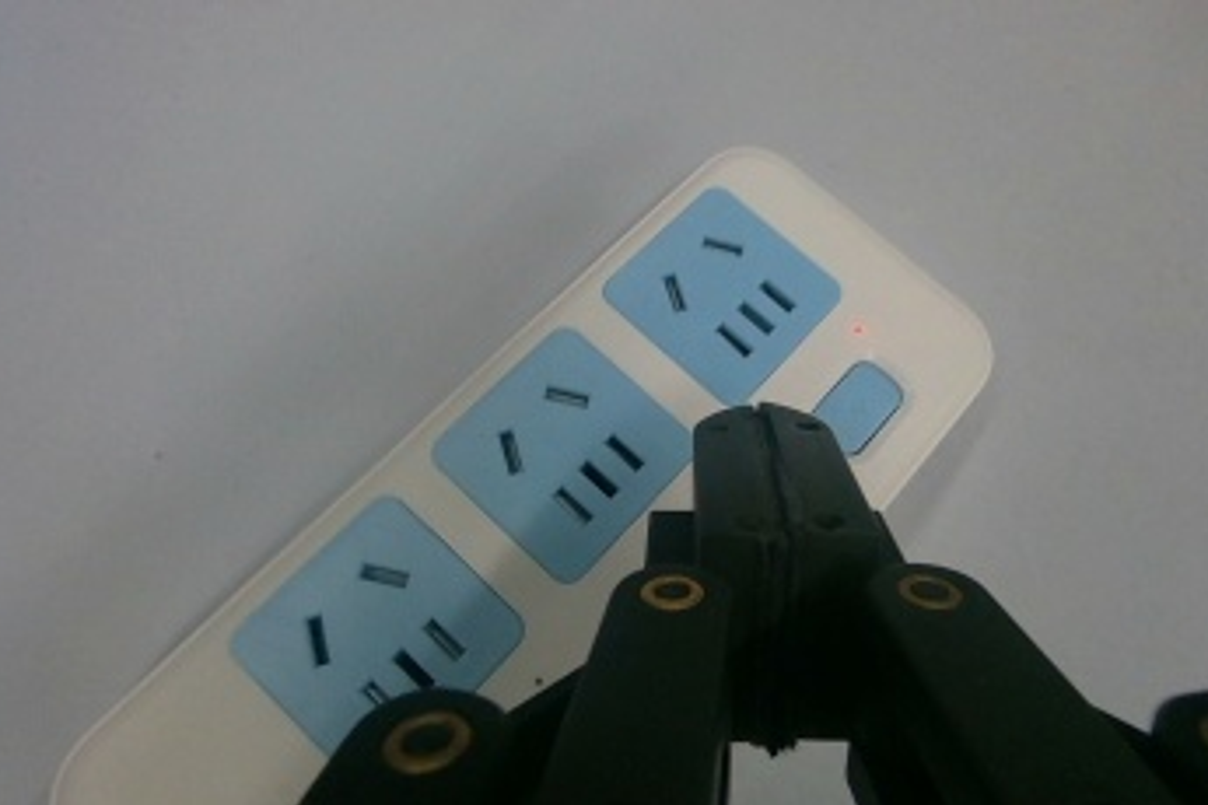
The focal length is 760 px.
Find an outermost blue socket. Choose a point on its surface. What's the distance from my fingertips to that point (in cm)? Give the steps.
Where the fingertips would meet: pixel (751, 470), depth ≈ 11.4 cm
Outermost blue socket: pixel (719, 288), depth ≈ 14.4 cm
Forward = object depth - fingertip depth = 14.4 - 11.4 = 3.0 cm
Right of the fingertips ≈ -0.3 cm
Down from the fingertips ≈ -3.2 cm
Total distance = √(forward² + right² + down²) = √(3.0² + (-0.3)² + (-3.2)²) = 4.4 cm
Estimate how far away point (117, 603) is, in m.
0.147
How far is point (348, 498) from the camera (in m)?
0.127
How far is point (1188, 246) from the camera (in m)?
0.192
